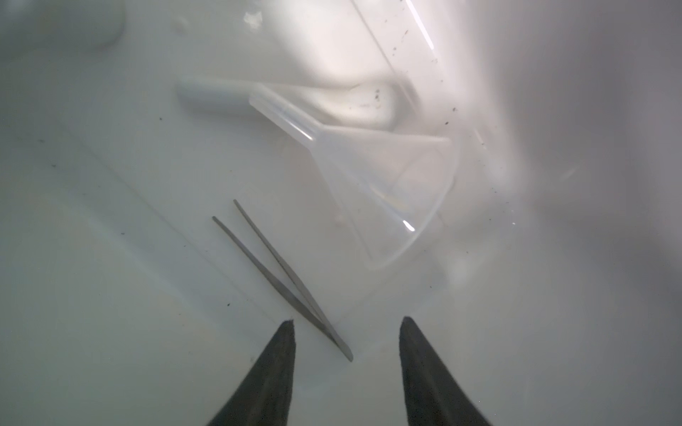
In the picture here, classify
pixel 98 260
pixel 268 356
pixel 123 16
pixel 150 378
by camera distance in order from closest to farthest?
pixel 268 356 < pixel 123 16 < pixel 98 260 < pixel 150 378

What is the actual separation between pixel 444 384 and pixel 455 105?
0.117 m

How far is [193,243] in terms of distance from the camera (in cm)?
12.9

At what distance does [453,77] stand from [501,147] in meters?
0.047

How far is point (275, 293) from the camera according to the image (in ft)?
0.470

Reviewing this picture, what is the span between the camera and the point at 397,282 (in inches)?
6.04

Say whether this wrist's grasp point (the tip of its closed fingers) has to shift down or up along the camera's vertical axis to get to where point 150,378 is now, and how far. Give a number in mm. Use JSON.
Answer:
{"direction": "down", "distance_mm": 55}

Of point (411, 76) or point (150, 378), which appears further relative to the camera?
point (150, 378)

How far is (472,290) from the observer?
152 millimetres

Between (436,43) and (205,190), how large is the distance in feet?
0.439

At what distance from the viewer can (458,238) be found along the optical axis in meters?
0.151

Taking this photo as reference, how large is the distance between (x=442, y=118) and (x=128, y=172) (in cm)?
16.1

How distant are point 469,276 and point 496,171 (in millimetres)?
65

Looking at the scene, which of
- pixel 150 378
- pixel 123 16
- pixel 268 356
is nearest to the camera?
pixel 268 356

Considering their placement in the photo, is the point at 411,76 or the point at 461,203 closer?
the point at 411,76

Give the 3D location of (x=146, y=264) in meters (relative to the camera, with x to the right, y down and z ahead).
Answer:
(-0.106, 0.035, 0.129)

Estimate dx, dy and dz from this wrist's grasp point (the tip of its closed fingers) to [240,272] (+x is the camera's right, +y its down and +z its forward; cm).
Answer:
(-5.8, -0.9, 4.3)

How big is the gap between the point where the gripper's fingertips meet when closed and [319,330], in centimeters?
7.0

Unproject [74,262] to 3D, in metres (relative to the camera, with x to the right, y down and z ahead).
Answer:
(-0.139, 0.033, 0.123)

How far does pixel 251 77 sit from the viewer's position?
111 mm

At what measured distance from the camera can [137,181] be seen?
117 millimetres

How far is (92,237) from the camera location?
12.1cm

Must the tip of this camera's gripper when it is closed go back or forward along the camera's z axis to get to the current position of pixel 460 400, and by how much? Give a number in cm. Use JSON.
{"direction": "back", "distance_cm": 3.6}

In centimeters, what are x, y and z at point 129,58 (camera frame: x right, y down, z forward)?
(-9.3, -5.5, 10.3)

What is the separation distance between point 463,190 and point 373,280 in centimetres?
7.5

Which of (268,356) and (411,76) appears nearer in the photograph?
(268,356)

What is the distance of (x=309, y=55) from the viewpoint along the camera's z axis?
11.2cm
